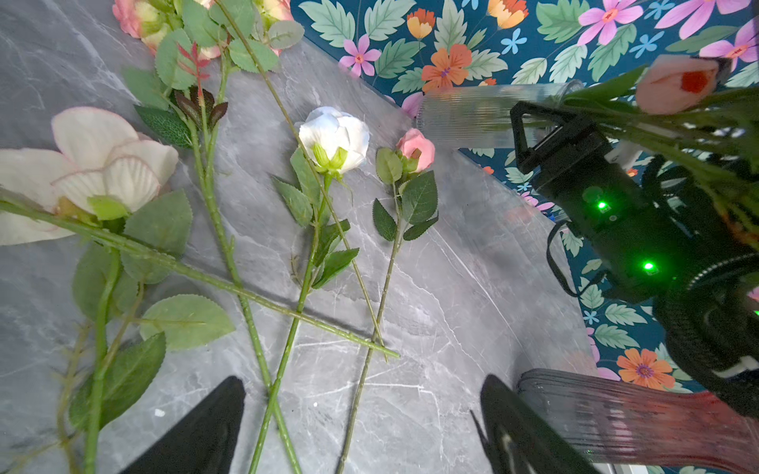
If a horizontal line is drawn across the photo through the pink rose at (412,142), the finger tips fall below it.
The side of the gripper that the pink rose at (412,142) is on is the right.
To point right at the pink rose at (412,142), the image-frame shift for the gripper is up.
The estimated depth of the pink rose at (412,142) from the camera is 0.358 m.
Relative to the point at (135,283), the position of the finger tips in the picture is lower.
